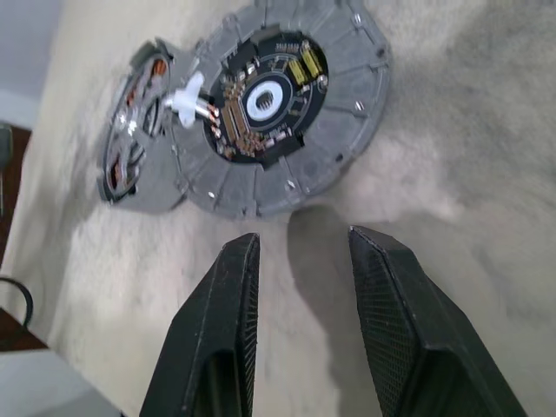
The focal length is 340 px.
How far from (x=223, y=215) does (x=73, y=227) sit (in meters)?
0.259

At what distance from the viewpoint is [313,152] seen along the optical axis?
0.118 metres

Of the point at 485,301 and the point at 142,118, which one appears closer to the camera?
the point at 485,301

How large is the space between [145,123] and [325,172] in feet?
0.382

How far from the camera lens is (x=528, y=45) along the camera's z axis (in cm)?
8.8

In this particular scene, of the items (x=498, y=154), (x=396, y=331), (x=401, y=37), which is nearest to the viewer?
(x=396, y=331)

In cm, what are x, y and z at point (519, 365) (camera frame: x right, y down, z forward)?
(5.7, 3.7, 7.9)

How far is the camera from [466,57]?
98mm

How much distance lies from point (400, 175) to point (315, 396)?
0.249ft

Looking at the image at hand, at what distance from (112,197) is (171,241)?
5.3cm

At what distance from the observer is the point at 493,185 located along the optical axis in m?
0.088

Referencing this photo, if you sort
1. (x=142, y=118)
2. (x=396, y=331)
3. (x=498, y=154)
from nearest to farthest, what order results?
(x=396, y=331)
(x=498, y=154)
(x=142, y=118)

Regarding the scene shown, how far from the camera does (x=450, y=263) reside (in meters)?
0.092

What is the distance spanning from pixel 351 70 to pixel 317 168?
35mm

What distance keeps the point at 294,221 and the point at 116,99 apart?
165mm

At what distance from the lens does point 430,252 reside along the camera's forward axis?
9.7cm

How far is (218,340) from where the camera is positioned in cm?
6.0

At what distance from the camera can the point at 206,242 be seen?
0.543 ft

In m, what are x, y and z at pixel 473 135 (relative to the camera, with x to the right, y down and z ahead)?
(0.055, -0.020, 0.093)

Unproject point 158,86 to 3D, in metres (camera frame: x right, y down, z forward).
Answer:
(-0.058, -0.062, 0.172)

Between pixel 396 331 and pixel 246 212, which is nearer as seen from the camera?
pixel 396 331

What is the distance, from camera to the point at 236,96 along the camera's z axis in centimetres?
14.4

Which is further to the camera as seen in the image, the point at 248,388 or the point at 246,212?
the point at 246,212
